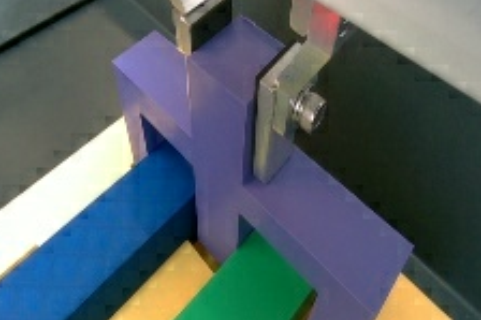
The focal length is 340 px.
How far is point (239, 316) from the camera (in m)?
0.16
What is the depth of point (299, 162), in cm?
15.0
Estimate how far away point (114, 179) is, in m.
0.23
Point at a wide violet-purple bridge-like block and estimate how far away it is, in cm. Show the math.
Location: (202, 102)
Edges: (155, 33), (375, 314)
Size in the image = sqrt((375 - 155)^2 + (314 - 33)^2) = 357 px
Physical size: about 15.5 cm
Depth = focal length * physical size / size in the image = 340 * 15.5 / 357 = 14.8 cm
